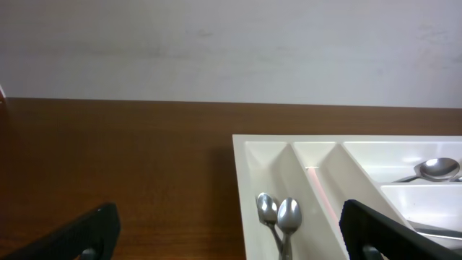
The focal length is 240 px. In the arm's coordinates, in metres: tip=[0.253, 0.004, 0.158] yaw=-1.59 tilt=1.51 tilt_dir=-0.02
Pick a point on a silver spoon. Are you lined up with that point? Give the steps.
Silver spoon: at (438, 170)
Going straight down, the gripper lands: below the image
Offset right in the image ≈ 0.344 m
Offset up in the image ≈ 0.235 m
Image right, in the arm's axes = (cos(yaw), sin(yaw)) = (cos(-1.59), sin(-1.59)) = (-0.019, -1.000)
Image up, in the arm's axes = (-sin(yaw), cos(yaw)) = (1.000, -0.019)
Move = offset right * image right + offset up * image up = 0.344 * (-0.019, -1.000) + 0.235 * (1.000, -0.019) = (0.228, -0.348) m
Goal = tip + move = (0.253, 0.004) + (0.228, -0.348) = (0.481, -0.344) m
Length of the move = sqrt(0.228^2 + (-0.348)^2) = 0.416 m
Lined up (within 0.02 m)? 0.416 >= 0.02, so no
